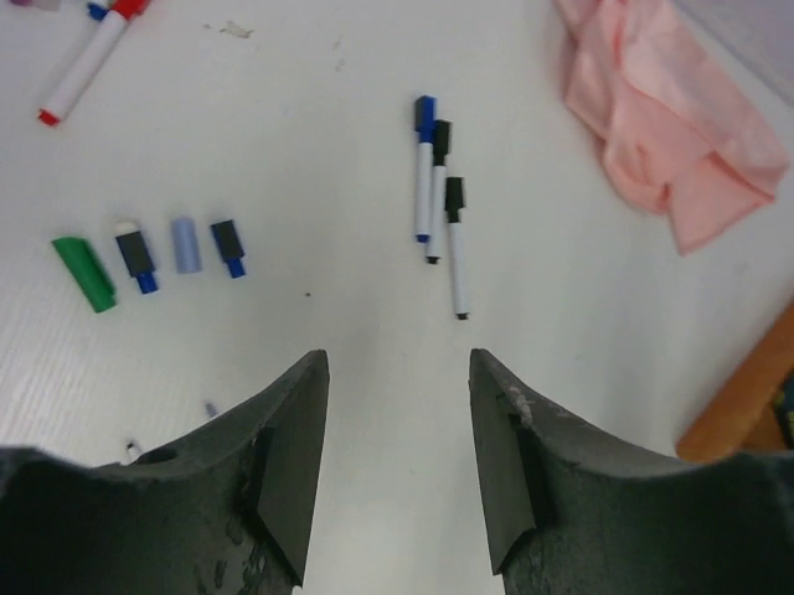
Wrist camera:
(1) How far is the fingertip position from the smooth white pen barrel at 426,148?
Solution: 9.1 in
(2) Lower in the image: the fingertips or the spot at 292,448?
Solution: The spot at 292,448
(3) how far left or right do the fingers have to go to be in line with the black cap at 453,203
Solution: 1.5 in right
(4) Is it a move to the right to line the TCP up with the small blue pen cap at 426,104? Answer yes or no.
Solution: Yes
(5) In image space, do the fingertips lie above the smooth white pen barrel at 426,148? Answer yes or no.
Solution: No
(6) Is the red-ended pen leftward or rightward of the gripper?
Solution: Left
